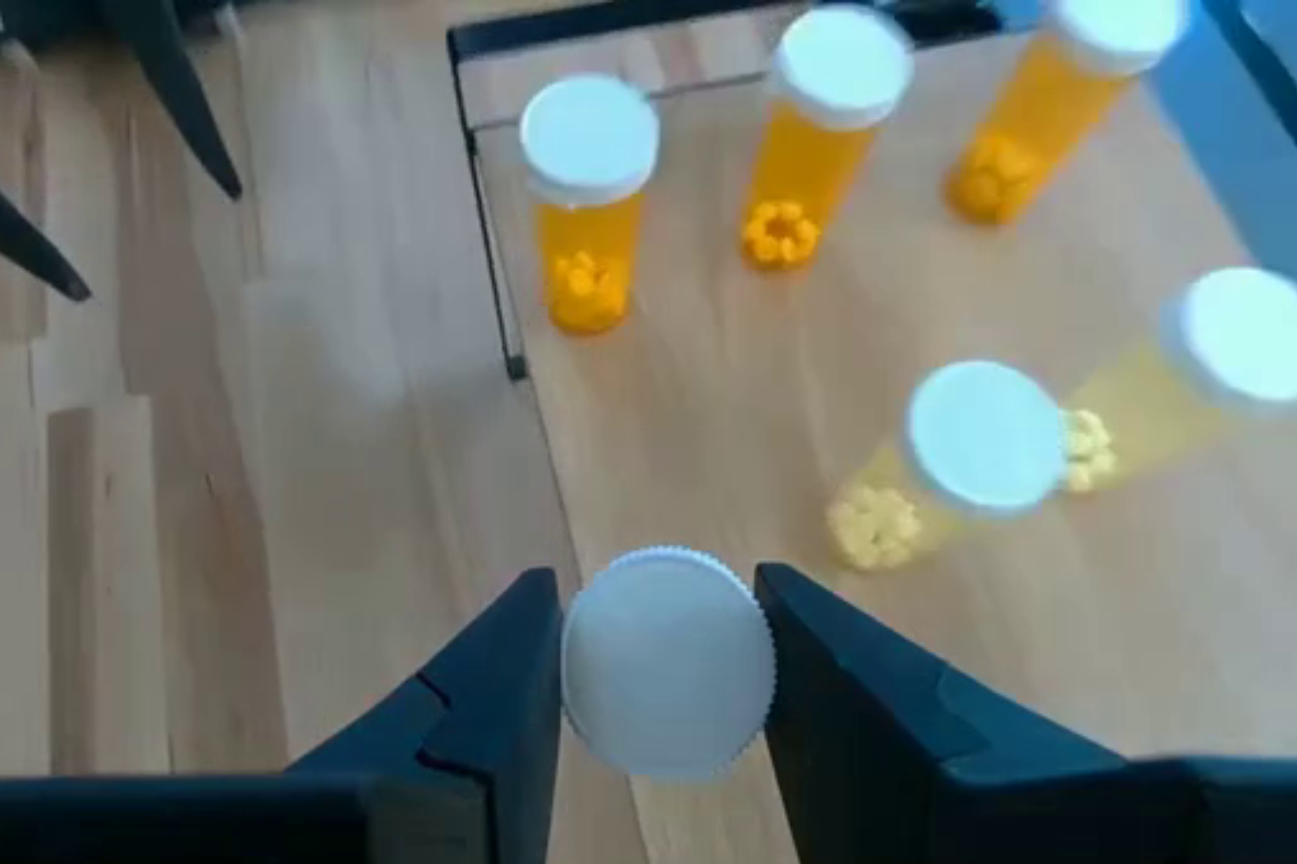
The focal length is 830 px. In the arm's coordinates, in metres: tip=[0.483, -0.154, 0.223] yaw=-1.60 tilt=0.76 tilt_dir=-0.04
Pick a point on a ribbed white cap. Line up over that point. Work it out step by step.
Ribbed white cap: pixel (984, 434)
Spot straight below the gripper: (665, 601)
Gap right in the image ≈ 0.055 m
Gap up in the image ≈ 0.032 m
Image right, in the arm's axes = (cos(yaw), sin(yaw)) = (cos(-1.60), sin(-1.60)) = (-0.029, -1.000)
Image up, in the arm's axes = (-sin(yaw), cos(yaw)) = (1.000, -0.029)
Move = gap right · image right + gap up · image up = 0.055 · (-0.029, -1.000) + 0.032 · (1.000, -0.029) = (0.030, -0.056) m
Goal = tip + move = (0.483, -0.154) + (0.030, -0.056) = (0.513, -0.210) m
Length of the move = √(0.030² + (-0.056)²) = 0.064 m
Lined up before moving (within 0.02 m)? 0.064 ≥ 0.02, so no
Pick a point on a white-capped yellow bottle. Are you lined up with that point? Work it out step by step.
White-capped yellow bottle: pixel (842, 62)
Spot straight below the gripper: (665, 601)
Gap right in the image ≈ 0.040 m
Gap up in the image ≈ 0.110 m
Image right, in the arm's axes = (cos(yaw), sin(yaw)) = (cos(-1.60), sin(-1.60)) = (-0.029, -1.000)
Image up, in the arm's axes = (-sin(yaw), cos(yaw)) = (1.000, -0.029)
Move = gap right · image right + gap up · image up = 0.040 · (-0.029, -1.000) + 0.110 · (1.000, -0.029) = (0.109, -0.043) m
Goal = tip + move = (0.483, -0.154) + (0.109, -0.043) = (0.592, -0.197) m
Length of the move = √(0.109² + (-0.043)²) = 0.117 m
Lined up (within 0.02 m)? 0.117 ≥ 0.02, so no
